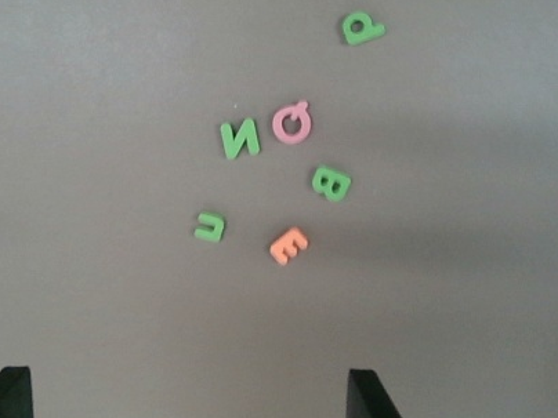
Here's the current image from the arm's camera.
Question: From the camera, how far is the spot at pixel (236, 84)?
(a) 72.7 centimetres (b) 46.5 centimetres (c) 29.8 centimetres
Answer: (b) 46.5 centimetres

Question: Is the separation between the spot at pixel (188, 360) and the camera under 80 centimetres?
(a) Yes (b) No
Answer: (a) Yes

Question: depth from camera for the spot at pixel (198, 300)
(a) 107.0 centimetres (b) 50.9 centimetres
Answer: (b) 50.9 centimetres

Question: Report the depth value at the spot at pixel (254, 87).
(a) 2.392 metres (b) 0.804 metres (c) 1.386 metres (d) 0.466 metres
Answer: (d) 0.466 metres

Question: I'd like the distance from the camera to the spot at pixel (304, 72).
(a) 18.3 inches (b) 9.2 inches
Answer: (a) 18.3 inches

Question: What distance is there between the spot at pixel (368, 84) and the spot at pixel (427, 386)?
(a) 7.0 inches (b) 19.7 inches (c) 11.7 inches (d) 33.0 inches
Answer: (c) 11.7 inches

